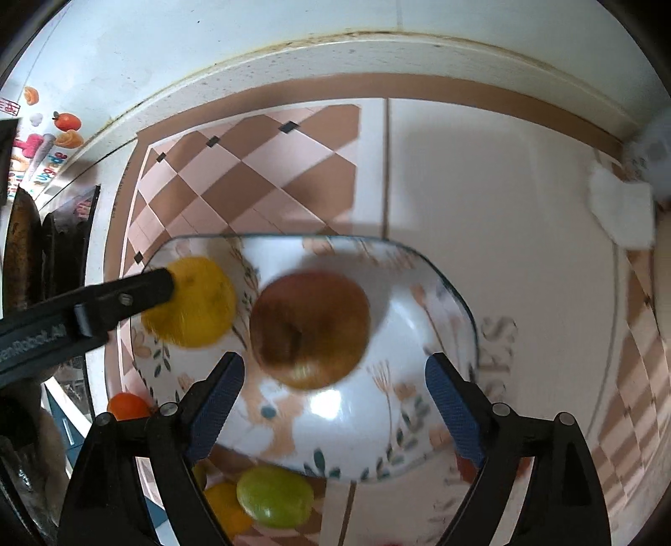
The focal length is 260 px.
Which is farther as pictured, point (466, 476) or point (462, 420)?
point (466, 476)

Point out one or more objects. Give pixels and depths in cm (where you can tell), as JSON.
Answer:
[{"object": "white tissue", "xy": [625, 214]}, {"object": "apple", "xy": [310, 328], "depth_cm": 11.4}, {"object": "plate", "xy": [453, 294], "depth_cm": 13.4}, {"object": "citrus", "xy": [197, 303], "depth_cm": 13.5}]

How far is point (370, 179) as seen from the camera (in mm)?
177

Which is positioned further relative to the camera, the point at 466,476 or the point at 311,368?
the point at 466,476

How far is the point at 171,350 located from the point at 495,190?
302 mm

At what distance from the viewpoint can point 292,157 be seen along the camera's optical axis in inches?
7.50

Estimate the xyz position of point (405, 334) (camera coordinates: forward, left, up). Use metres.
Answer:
(0.158, -0.045, -0.031)

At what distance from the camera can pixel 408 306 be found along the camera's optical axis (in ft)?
0.511

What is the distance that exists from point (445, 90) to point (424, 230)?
140mm

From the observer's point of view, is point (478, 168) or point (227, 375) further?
point (478, 168)

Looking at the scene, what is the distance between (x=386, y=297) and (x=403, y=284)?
1.4 cm

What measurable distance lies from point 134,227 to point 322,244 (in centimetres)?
24.0

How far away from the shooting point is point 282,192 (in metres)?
0.190

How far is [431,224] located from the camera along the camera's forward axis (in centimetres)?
16.7

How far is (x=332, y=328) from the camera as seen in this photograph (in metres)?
0.115

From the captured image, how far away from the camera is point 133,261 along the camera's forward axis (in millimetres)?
227

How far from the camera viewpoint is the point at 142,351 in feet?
0.618

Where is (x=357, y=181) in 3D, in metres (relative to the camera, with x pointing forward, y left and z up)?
(0.179, -0.017, 0.076)
